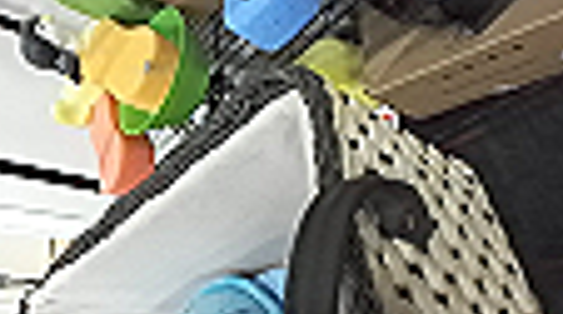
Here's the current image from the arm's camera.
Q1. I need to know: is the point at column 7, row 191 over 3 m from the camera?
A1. no

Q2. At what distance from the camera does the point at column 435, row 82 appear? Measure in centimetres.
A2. 71.5 cm

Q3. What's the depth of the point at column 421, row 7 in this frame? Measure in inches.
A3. 26.4 in

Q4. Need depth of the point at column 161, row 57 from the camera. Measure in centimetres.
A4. 60.3 cm

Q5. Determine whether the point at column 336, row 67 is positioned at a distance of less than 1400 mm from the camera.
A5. yes

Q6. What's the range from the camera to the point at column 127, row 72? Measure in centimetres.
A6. 62.2 cm

